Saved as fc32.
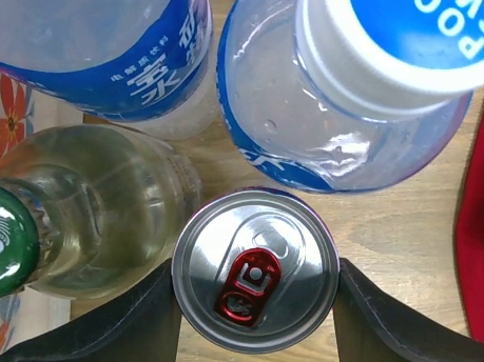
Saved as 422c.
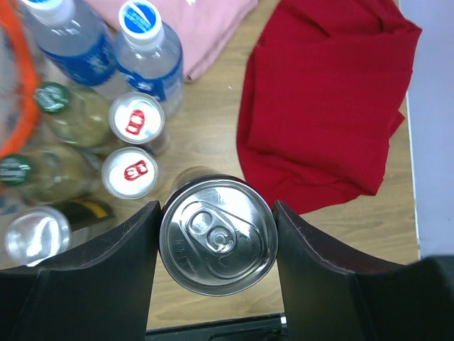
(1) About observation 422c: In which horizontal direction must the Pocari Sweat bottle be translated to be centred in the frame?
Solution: Right
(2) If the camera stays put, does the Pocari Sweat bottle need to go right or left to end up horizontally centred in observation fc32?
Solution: Left
